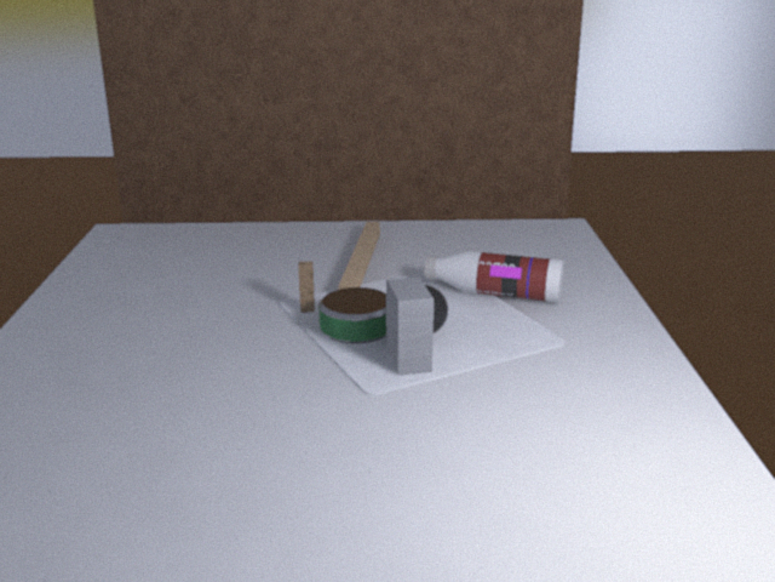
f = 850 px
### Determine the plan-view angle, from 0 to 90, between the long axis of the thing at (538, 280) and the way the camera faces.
73°

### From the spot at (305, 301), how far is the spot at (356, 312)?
0.10 meters

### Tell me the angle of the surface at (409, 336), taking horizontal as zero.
90°

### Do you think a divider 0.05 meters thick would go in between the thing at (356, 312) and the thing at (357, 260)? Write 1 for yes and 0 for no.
0

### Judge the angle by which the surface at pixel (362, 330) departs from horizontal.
90°

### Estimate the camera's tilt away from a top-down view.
67°

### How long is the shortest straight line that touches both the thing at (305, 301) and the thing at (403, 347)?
0.13 meters

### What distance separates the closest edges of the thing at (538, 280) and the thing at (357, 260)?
0.08 meters

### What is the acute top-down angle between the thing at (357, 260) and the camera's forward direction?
7°

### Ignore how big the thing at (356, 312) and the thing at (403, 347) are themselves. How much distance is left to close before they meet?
0.02 meters

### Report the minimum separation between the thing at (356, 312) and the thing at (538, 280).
0.09 meters

